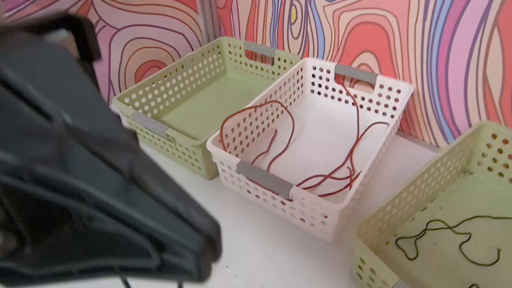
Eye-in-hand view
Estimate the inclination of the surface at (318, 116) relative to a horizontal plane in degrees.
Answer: 2 degrees
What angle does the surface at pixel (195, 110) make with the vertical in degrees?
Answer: 87 degrees
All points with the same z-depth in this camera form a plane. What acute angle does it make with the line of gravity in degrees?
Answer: 40 degrees
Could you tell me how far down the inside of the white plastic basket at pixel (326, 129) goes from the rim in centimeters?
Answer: 8.0 centimeters
